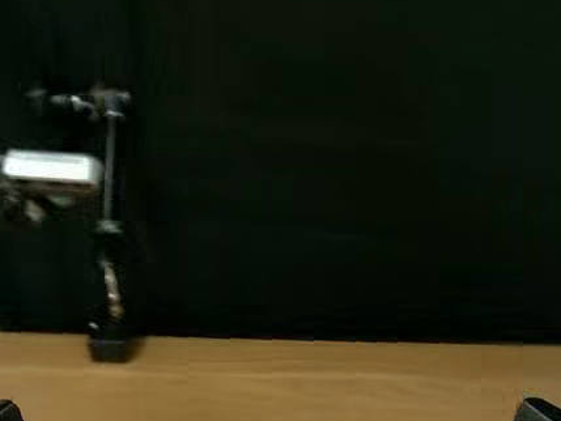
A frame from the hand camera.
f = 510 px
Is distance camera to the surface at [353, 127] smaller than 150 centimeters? yes
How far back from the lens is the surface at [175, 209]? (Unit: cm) 68
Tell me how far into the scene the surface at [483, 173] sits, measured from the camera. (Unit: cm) 64
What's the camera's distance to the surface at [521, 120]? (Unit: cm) 61
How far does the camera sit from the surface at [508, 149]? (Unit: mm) 631
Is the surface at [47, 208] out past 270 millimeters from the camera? yes
